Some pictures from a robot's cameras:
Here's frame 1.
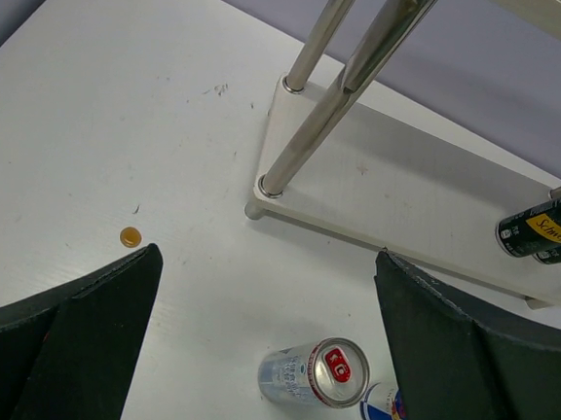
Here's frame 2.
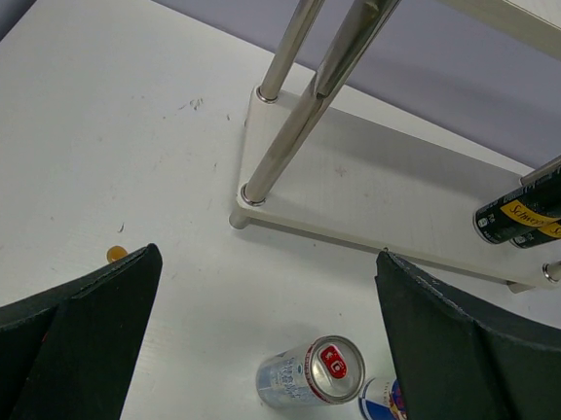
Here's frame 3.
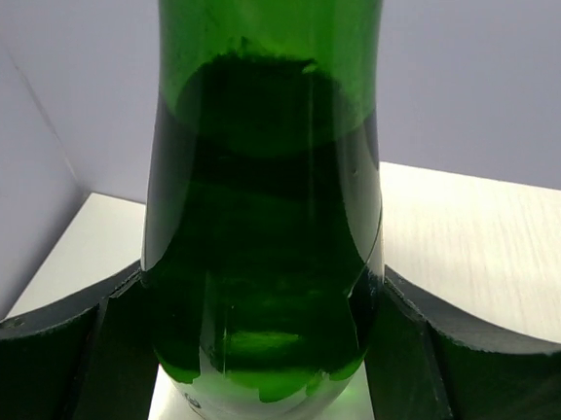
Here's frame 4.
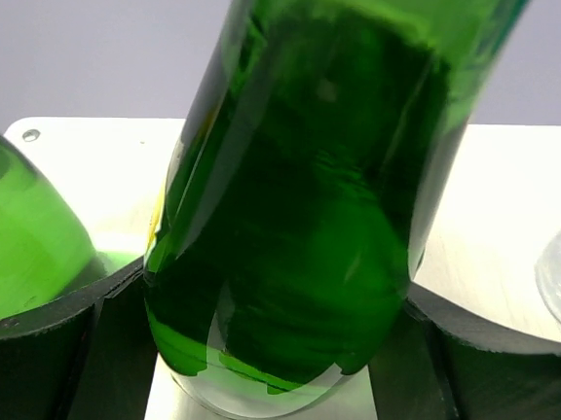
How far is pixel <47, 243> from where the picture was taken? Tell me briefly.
Pixel <47, 243> sits about 6in away.

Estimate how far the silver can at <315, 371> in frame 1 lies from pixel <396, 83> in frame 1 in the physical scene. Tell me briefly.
Straight line: 21in.

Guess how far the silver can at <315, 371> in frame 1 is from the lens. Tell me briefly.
Approximately 11in.

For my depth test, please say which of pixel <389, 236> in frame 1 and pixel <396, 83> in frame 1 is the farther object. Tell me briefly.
Pixel <396, 83> in frame 1 is deeper.

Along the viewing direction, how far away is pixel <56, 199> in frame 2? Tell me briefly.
Close to 16in.

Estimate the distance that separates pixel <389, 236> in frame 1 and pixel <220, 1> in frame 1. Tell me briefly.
18in or so.

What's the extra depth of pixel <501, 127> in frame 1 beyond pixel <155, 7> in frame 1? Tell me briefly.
Something like 5in.

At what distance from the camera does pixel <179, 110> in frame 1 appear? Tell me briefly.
It's 19in away.

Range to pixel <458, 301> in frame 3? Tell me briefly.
The camera is 8in from pixel <458, 301> in frame 3.

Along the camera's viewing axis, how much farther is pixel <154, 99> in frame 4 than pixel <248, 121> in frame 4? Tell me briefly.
14in more distance.

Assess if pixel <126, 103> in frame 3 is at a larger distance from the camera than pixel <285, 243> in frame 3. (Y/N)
Y.

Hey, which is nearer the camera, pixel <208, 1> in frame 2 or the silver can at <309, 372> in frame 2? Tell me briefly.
The silver can at <309, 372> in frame 2 is closer.

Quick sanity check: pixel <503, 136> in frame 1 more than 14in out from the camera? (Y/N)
Y.

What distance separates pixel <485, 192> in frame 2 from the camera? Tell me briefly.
Looks like 23in.

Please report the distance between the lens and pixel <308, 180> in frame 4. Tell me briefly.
Roughly 3in.

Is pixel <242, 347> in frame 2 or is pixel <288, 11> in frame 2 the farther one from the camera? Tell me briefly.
Pixel <288, 11> in frame 2 is further.

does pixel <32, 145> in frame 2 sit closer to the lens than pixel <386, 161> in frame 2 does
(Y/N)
Y.

